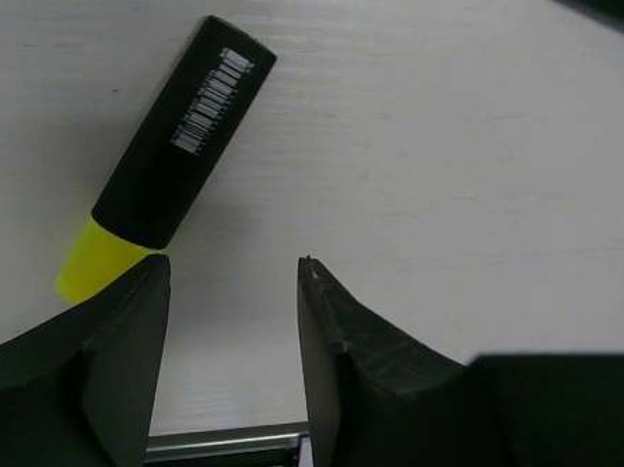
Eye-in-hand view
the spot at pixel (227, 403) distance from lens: 9.7in
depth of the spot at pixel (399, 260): 8.8in
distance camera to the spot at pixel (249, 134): 7.0in
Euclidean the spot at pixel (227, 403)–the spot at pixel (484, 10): 7.4in
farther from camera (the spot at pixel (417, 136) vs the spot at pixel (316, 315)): the spot at pixel (417, 136)
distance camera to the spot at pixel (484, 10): 6.9in
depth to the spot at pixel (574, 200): 9.0in
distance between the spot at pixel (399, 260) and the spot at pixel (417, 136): 2.1in
